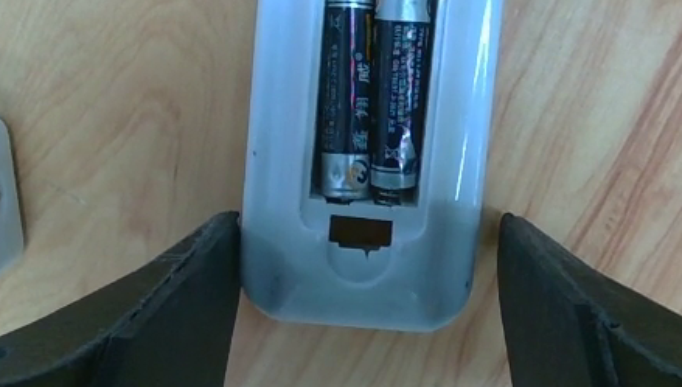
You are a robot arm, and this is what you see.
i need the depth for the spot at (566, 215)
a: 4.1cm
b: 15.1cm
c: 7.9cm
b
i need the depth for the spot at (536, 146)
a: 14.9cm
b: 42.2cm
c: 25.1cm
a
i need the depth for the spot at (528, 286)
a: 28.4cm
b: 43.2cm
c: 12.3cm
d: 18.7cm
c
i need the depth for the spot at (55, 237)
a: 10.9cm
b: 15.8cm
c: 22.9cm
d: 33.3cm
b
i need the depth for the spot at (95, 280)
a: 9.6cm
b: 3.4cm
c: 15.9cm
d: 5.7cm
c
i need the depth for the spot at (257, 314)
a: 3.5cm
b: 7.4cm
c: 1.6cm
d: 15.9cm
d
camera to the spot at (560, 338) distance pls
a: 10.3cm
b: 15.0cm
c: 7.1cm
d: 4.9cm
a
